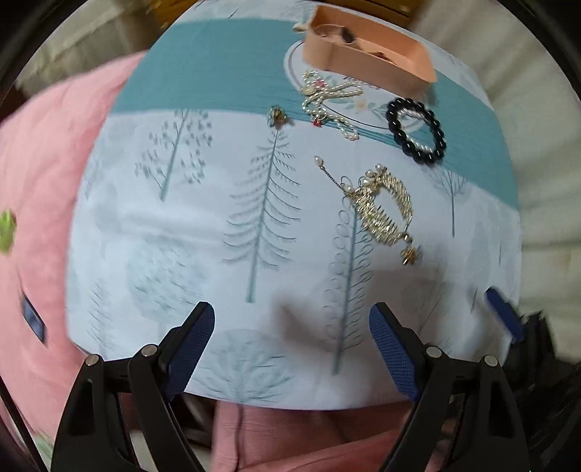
### Where along the depth axis is the spot at pixel 216,122, counting from the camera, in cm?
approximately 19.5 centimeters

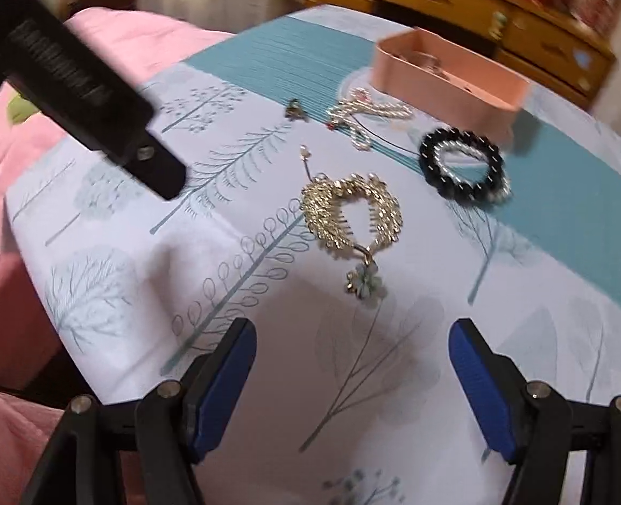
### Where along the depth axis is the spot at pixel 420,91, counting from the camera, in cm?
approximately 29.9 centimeters

